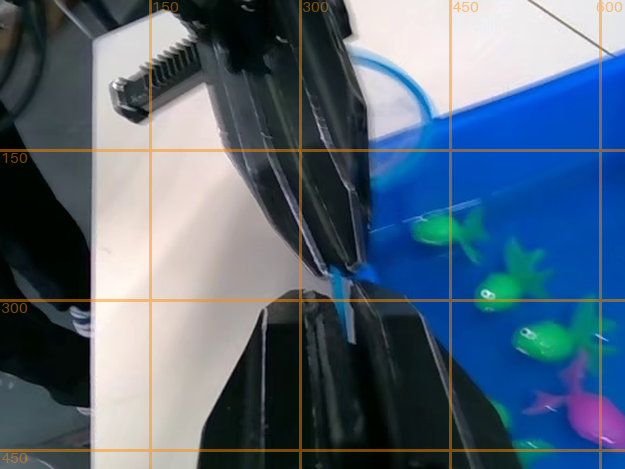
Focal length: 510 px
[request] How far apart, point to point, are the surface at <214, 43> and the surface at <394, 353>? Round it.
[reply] They're about 0.08 m apart.
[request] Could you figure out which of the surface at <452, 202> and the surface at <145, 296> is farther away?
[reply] The surface at <145, 296> is deeper.
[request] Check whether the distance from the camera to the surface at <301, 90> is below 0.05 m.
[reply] No
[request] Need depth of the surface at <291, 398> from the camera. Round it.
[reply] It's 0.06 m away.
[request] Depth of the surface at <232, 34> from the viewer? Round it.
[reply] 0.12 m, roughly.
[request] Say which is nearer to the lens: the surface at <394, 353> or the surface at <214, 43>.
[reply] The surface at <394, 353> is in front.
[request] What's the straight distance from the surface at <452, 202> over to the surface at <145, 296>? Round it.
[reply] That's roughly 0.20 m.
